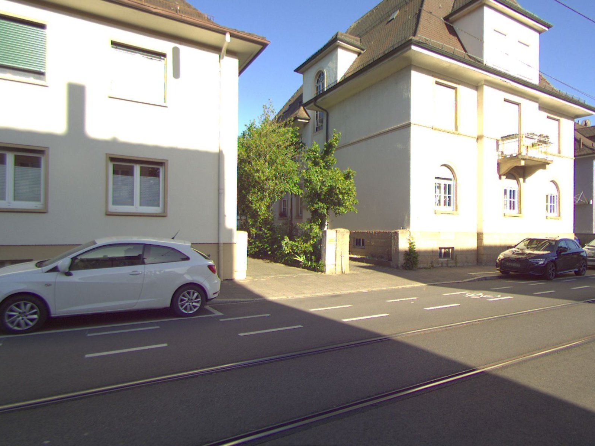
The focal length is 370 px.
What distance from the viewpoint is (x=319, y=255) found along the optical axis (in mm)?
12849

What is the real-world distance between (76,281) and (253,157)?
48.5 feet

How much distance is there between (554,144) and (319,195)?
52.6 feet

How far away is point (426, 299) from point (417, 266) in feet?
22.0

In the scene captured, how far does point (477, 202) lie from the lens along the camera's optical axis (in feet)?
54.8

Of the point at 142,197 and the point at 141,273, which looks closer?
the point at 141,273

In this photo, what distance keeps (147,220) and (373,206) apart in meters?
10.0

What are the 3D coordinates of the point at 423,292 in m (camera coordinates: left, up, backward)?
(-3.26, -1.72, -9.31)

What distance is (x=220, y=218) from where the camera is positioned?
36.1 feet

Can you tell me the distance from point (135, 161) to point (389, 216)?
33.4 ft

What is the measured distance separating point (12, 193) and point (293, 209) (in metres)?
17.4

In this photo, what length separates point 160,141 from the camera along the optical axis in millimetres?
10200

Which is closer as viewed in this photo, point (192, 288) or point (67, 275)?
point (67, 275)

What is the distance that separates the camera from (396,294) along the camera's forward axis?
904 cm

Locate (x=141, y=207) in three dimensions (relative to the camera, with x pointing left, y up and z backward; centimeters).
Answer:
(424, 40, -1016)

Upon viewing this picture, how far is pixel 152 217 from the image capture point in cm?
1008

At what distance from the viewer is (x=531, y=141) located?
55.1ft

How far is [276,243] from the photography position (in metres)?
16.4

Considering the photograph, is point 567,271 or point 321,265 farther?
point 567,271

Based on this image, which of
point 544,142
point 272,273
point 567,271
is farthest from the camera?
point 544,142

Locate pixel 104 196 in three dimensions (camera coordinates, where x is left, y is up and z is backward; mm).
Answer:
(4942, 654, -9554)

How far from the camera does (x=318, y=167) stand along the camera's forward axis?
14203mm

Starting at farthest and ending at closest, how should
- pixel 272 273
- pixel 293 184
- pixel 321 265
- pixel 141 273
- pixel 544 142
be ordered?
pixel 293 184
pixel 544 142
pixel 321 265
pixel 272 273
pixel 141 273
